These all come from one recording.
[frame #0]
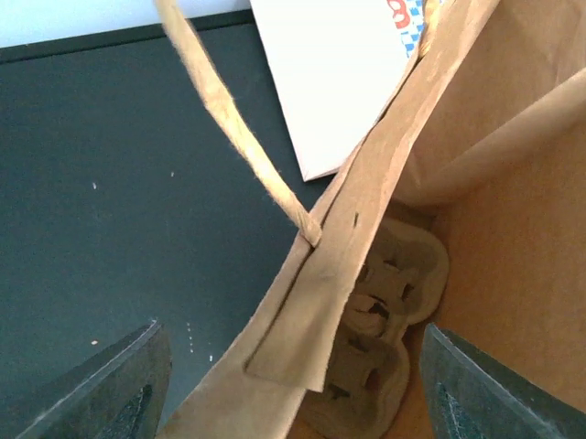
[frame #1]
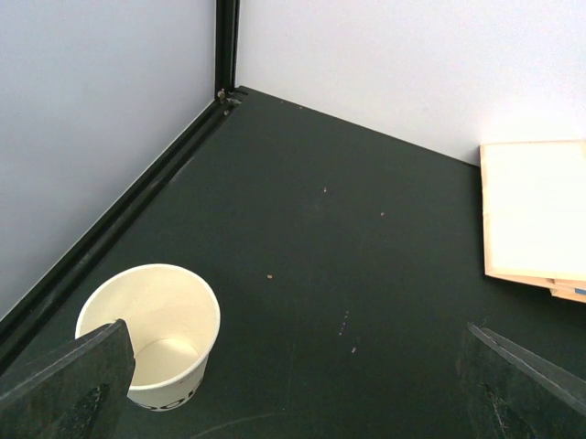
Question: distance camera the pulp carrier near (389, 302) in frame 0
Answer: about 0.341m

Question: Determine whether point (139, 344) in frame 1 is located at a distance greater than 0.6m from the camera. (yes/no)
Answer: no

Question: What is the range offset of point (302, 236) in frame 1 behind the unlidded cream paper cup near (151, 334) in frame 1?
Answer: about 0.136m

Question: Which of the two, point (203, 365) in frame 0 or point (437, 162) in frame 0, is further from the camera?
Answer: point (203, 365) in frame 0

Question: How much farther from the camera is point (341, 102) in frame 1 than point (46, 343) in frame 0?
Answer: 0.280m

